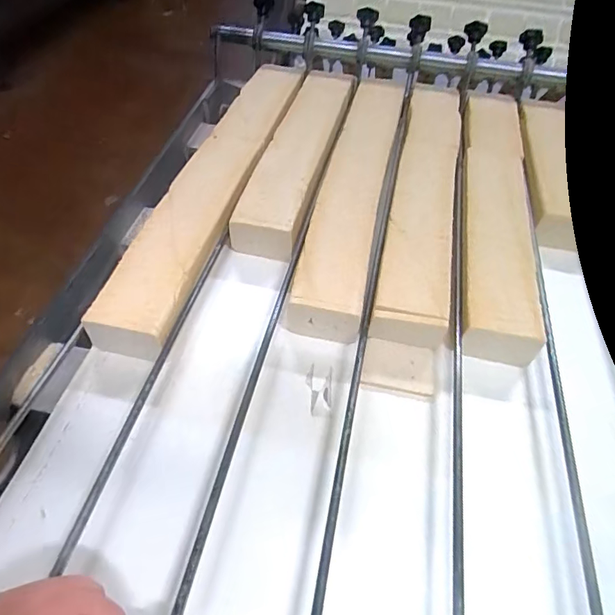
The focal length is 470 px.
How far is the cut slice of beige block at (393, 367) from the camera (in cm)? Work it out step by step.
Endpoints: (363, 361), (434, 375)
Real size ≈ 7.4 cm
Apparent size = √((434 − 363)² + (375 − 361)²) = 72 px
Depth = focal length × real size ÷ apparent size = 470 × 7.4 ÷ 72 = 48.3 cm
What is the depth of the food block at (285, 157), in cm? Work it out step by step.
Endpoints: (323, 72), (253, 256)
Real size ≈ 27.4 cm
Apparent size = √((323 − 253)² + (256 − 72)²) = 197 px
Depth = focal length × real size ÷ apparent size = 470 × 27.4 ÷ 197 = 65.4 cm
